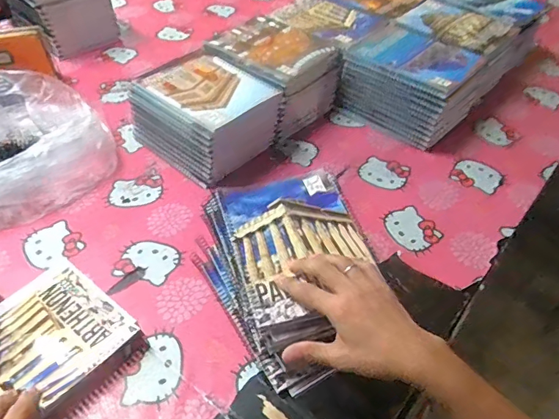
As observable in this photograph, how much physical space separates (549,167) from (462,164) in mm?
147

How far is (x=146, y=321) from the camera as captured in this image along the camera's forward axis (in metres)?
0.55

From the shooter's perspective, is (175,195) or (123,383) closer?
(123,383)

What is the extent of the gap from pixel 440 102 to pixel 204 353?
0.53 meters

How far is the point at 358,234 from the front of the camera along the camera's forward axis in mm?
531

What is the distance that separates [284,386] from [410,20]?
28.94 inches

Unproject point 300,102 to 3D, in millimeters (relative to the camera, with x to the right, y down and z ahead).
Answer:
(39, -195, 821)

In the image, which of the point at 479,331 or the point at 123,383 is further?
the point at 479,331

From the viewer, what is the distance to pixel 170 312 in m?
0.56

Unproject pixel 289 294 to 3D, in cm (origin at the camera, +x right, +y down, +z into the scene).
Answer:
(1.1, 8.9, 46.9)

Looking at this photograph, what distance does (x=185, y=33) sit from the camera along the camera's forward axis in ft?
3.62

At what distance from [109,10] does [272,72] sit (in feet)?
1.69

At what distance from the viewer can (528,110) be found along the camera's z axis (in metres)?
0.91

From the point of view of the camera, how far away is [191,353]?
521mm

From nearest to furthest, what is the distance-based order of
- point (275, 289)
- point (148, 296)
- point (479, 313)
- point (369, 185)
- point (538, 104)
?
1. point (275, 289)
2. point (148, 296)
3. point (369, 185)
4. point (538, 104)
5. point (479, 313)

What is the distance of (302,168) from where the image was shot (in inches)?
29.90

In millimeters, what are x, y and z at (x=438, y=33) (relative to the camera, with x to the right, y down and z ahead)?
(303, -336, 855)

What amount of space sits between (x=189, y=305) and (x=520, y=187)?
0.57 m

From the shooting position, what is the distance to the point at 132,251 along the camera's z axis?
2.053ft

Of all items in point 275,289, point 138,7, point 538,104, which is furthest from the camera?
point 138,7

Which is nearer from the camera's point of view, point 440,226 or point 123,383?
point 123,383

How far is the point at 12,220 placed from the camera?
0.66 metres

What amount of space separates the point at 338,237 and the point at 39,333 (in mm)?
364
